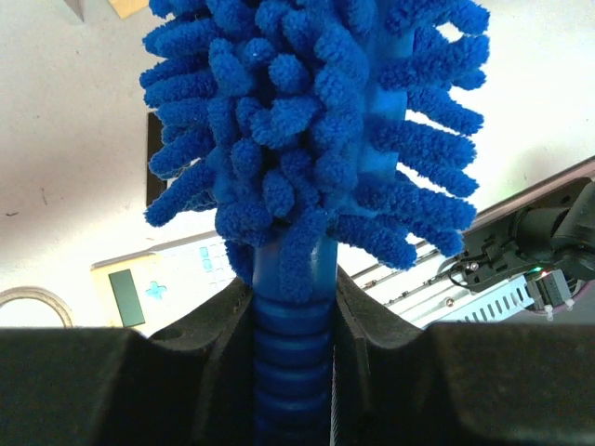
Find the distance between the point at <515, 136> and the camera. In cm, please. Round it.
44 cm
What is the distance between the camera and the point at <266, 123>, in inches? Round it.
3 in
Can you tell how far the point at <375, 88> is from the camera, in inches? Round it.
3 in
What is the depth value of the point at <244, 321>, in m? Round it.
0.09 m
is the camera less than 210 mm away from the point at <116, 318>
nope
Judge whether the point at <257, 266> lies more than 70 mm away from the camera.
yep
